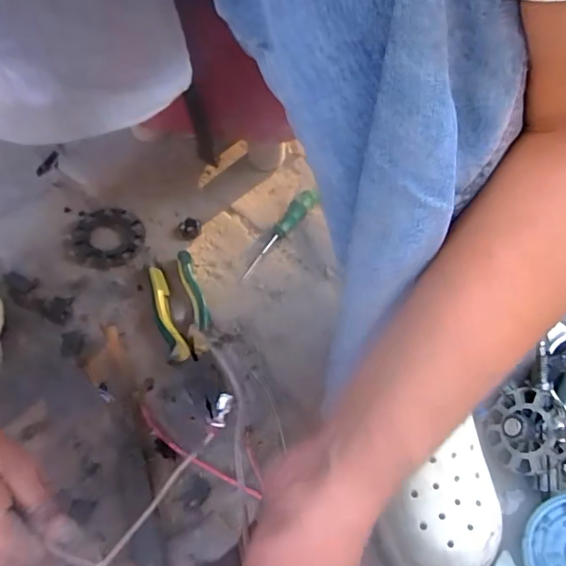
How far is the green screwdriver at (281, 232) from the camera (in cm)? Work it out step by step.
Edge pixels: (318, 195), (242, 276)
Real size across the line of sight ~ 13.0 cm
Size in the image = sqrt((318 - 242)**2 + (276 - 195)**2) = 111 px
Focal length ~ 510 px
Distance = focal length * real size / size in the image = 510 * 13.0 / 111 = 59.7 cm
